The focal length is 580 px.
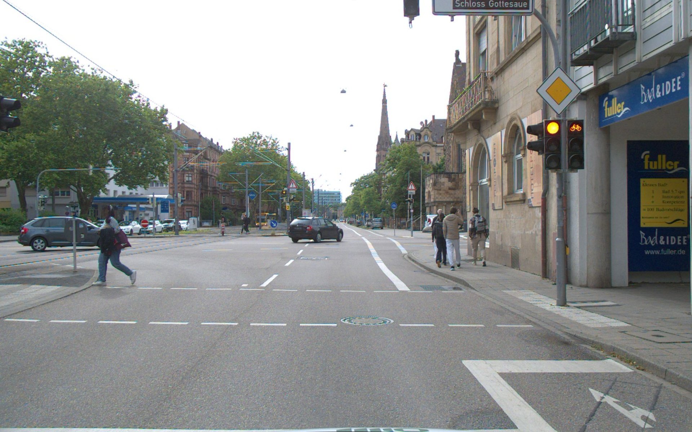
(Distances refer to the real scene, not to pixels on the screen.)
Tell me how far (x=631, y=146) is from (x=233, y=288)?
8.88 meters

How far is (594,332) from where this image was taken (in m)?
7.49

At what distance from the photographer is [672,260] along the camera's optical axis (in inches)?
488

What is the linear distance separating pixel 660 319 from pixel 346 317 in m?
4.49

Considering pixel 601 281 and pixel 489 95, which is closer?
pixel 601 281

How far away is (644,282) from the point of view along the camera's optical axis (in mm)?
12548

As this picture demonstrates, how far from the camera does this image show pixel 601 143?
12.1m

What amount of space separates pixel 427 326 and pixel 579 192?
608 centimetres

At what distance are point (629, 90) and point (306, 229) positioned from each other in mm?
24136

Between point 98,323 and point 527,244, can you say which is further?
point 527,244

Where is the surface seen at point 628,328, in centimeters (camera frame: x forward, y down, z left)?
(776, 148, -369)

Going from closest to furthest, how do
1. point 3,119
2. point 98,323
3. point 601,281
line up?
point 98,323
point 3,119
point 601,281

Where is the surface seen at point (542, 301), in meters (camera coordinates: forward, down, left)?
(10.54, 1.54, -3.46)

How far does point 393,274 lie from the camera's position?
16.5 metres

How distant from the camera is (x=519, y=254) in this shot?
15763 mm

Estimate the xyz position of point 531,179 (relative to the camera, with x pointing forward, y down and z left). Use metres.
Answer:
(14.75, -0.79, -4.54)

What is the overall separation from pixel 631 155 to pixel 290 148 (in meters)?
39.9

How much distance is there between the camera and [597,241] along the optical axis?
1215 centimetres

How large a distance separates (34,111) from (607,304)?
7141cm

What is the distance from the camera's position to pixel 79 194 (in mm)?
75179

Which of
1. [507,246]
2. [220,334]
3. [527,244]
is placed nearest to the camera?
[220,334]

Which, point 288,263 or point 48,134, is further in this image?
point 48,134

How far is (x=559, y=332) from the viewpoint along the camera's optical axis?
759cm
